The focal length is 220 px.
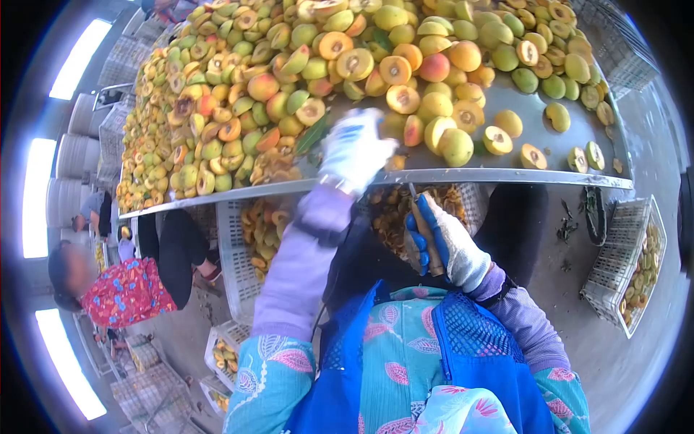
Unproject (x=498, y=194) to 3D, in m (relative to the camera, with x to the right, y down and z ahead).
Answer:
(0.308, -0.063, 0.409)

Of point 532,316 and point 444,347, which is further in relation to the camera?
point 532,316

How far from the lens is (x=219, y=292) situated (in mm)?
1044

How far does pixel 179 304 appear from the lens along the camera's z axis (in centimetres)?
78.9

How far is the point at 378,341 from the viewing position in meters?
0.226

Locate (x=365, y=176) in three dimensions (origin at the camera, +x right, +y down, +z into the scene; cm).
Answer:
(1.1, -6.0, 28.5)

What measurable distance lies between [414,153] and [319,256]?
25.9 centimetres

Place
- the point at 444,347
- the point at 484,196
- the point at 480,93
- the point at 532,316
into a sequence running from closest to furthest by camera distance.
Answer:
the point at 444,347
the point at 532,316
the point at 480,93
the point at 484,196

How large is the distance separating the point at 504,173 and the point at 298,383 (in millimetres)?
408

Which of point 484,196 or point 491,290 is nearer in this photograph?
point 491,290

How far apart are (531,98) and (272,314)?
2.029ft

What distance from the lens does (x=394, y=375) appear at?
182 mm

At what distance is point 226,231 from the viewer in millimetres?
714

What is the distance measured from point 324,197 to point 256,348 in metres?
0.201

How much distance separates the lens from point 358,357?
0.582 ft

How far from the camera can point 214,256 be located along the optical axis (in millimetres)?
929

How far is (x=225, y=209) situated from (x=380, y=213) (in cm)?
56.6

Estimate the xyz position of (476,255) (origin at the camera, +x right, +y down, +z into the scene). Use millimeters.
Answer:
(154, 41, 255)

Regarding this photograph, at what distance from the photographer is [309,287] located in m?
0.280

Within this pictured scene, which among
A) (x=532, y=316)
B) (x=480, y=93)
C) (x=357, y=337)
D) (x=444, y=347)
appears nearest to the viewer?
(x=444, y=347)

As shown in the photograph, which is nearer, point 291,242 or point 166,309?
point 291,242

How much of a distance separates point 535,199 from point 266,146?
0.564 m

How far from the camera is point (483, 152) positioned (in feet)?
1.138
